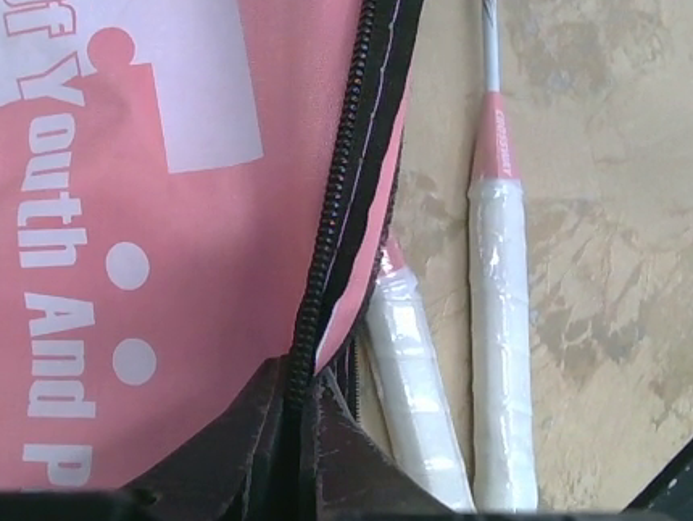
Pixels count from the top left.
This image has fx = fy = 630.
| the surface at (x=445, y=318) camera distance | 28.7 cm |
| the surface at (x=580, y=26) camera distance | 35.6 cm |
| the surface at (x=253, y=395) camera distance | 11.9 cm |
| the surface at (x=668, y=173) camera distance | 38.7 cm |
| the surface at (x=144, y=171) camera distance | 16.4 cm |
